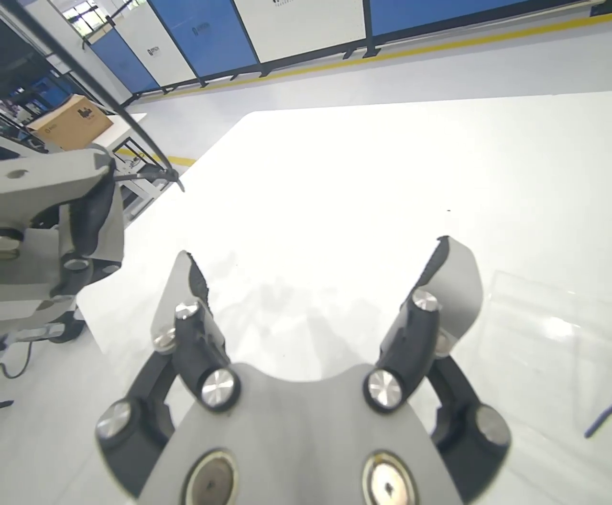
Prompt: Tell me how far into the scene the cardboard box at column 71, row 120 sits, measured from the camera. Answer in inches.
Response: 43.8 in

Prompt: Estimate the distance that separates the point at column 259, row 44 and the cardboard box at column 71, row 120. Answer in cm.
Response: 216.9 cm

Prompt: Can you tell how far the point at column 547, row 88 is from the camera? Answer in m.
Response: 1.178 m

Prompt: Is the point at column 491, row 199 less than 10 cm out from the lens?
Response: no

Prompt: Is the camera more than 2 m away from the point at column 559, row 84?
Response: no

